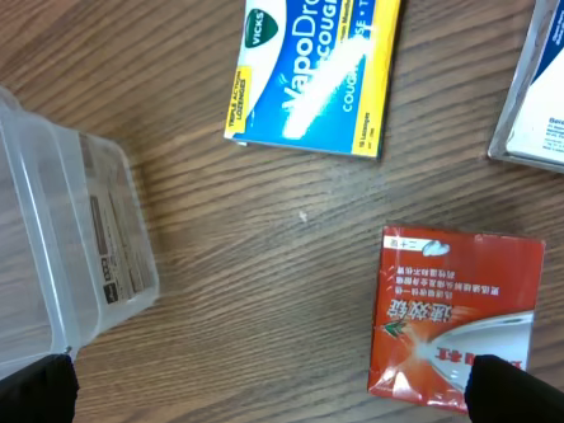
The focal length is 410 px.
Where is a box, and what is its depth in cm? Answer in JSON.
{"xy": [460, 278], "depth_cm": 19.4}
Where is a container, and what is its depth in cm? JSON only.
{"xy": [8, 255], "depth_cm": 30.3}
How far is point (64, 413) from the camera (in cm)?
9.1
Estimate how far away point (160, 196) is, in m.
0.266
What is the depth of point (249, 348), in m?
0.256
